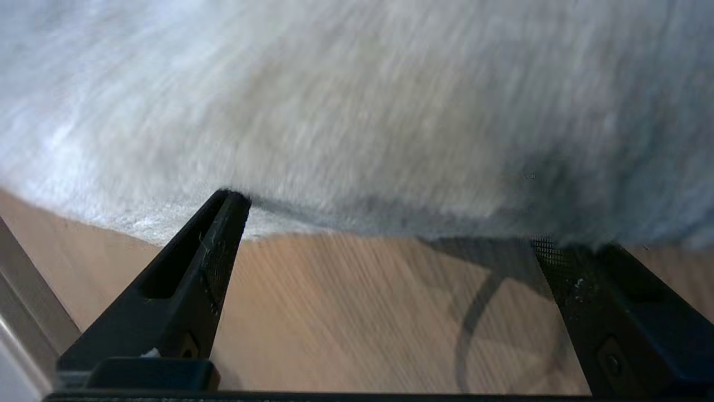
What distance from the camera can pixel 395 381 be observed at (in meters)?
0.198

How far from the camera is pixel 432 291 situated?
0.520 ft

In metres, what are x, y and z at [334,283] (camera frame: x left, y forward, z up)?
(0.012, 0.188, -0.041)

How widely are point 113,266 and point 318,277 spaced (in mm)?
244

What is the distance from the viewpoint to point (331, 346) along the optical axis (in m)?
0.215

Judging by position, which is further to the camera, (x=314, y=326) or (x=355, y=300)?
(x=314, y=326)

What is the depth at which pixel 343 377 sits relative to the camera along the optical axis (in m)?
0.222

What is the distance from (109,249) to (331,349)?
0.232 metres

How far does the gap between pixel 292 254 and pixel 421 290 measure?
7.2 cm

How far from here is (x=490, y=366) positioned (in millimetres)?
160

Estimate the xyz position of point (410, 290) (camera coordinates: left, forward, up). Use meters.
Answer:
(-0.024, 0.164, -0.039)

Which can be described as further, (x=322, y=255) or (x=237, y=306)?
(x=237, y=306)

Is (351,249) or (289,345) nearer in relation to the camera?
(351,249)

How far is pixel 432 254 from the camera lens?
5.82 inches

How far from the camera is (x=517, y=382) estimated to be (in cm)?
15.6

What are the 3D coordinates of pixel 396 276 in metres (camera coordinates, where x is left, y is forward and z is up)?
(-0.018, 0.164, -0.033)

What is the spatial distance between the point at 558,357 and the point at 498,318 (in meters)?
0.026

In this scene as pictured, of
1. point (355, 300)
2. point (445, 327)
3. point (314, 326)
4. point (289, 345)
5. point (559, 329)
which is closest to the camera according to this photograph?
point (559, 329)

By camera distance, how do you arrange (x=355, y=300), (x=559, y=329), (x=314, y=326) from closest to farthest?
(x=559, y=329) < (x=355, y=300) < (x=314, y=326)

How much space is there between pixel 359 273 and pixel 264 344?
12.3cm

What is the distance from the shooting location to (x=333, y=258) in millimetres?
178

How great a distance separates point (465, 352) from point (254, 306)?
0.139 m

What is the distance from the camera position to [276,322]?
23.4 cm
